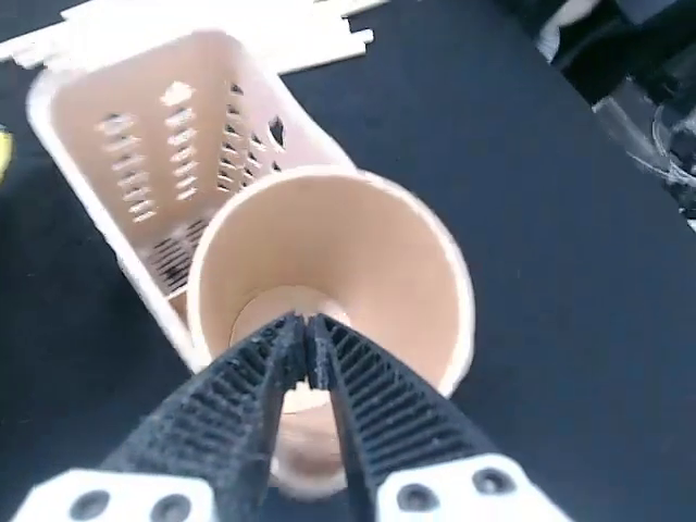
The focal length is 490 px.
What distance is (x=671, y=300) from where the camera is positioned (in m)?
0.40

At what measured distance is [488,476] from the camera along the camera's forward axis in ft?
0.26

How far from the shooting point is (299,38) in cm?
37.3

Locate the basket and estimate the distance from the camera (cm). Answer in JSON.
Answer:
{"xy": [140, 132], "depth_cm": 22.4}

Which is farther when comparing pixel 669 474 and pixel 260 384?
pixel 669 474

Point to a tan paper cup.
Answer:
(370, 250)

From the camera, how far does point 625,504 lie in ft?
1.10

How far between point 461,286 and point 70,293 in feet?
0.72

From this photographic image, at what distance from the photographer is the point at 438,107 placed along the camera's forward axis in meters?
0.39

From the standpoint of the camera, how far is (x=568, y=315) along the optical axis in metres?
0.37

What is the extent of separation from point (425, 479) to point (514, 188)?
34.5 cm

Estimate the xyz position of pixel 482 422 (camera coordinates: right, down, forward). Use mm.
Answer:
(92, 111, 325)

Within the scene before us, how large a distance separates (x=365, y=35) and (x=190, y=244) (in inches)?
8.49

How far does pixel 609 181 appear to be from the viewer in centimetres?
41.7

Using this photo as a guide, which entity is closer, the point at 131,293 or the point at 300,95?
the point at 131,293

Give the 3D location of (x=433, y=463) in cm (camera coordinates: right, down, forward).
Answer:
(1.5, 3.6, 8.4)

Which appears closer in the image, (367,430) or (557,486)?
(367,430)

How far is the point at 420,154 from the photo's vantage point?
1.217 ft

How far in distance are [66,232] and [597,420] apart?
1.205 feet
